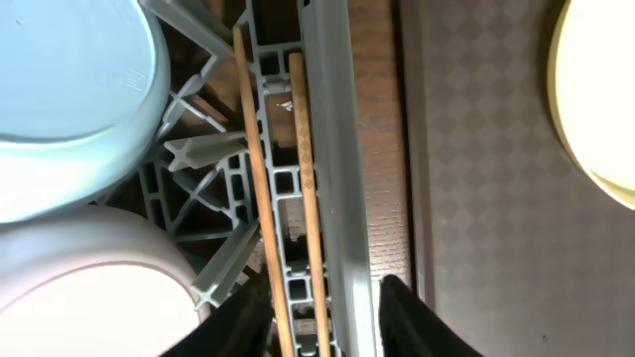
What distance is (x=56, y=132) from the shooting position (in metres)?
0.101

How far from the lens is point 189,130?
0.190 metres

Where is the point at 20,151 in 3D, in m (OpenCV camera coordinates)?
(-0.089, -0.008, 0.095)

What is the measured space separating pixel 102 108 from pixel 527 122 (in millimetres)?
222

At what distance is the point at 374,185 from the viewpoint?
20.3cm

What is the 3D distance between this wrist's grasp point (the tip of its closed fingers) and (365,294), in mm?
24

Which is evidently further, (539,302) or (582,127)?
(539,302)

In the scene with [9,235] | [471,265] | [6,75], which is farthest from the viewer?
[471,265]

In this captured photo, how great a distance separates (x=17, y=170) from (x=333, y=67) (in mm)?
101

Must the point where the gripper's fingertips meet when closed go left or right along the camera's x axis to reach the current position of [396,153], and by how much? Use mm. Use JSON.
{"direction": "right", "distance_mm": 48}

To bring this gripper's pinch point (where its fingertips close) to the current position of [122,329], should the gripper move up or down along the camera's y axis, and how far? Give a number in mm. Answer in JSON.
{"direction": "down", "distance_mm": 26}

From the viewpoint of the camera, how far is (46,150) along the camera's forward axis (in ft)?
0.326

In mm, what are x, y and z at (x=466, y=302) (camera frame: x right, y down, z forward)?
(100, 84, 218)

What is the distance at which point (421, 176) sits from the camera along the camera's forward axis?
0.203 meters

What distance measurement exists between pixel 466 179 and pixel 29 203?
0.215 m

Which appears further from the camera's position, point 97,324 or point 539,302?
point 539,302

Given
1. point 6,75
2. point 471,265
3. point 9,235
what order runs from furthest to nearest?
point 471,265 → point 9,235 → point 6,75

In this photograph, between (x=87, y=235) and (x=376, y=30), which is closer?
(x=87, y=235)

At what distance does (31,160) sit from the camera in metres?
0.098

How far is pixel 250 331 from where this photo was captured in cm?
8.5

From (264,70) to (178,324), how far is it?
13.5 cm

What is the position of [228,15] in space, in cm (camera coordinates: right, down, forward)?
(-5.2, -9.4, 18.3)

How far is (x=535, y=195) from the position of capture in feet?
0.672

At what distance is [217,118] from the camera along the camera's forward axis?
18.7 centimetres

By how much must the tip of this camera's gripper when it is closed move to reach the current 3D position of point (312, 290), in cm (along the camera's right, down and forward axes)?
(-0.4, 3.5, 10.5)

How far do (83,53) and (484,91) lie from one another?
20.1cm

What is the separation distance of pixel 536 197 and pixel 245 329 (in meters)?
0.203
